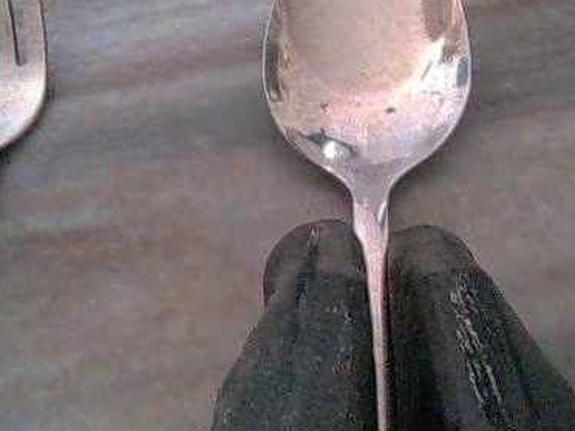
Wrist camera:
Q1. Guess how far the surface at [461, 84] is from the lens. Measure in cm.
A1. That's 11.6 cm.

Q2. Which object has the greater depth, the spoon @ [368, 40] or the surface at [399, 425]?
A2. I'd go with the spoon @ [368, 40].

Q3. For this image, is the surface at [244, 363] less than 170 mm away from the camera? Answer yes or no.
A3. yes

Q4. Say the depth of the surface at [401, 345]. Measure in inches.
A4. Maybe 3.2 in.

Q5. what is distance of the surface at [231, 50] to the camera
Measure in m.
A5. Estimated at 0.133 m.

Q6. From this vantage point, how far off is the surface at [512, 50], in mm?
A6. That's 126 mm.

